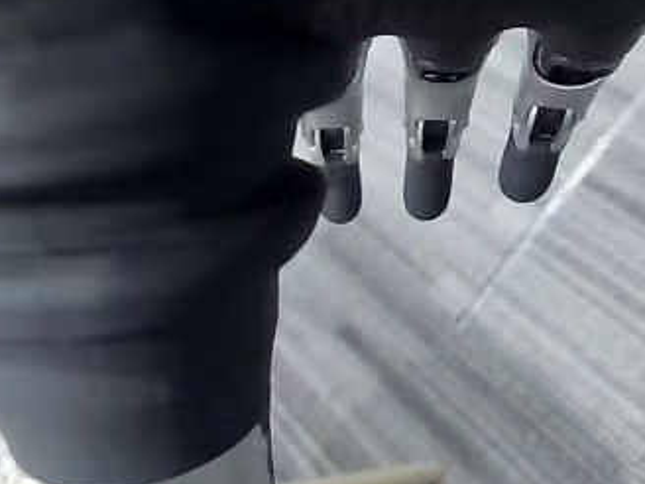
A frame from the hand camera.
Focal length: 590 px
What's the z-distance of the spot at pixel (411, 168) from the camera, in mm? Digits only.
183
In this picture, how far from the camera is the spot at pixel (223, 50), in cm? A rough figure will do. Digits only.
5
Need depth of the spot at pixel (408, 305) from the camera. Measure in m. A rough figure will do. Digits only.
0.70
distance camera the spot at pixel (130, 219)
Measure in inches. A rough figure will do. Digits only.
2
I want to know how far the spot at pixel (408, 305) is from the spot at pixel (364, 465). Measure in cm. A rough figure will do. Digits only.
20
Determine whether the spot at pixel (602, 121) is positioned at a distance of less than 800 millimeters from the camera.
Yes
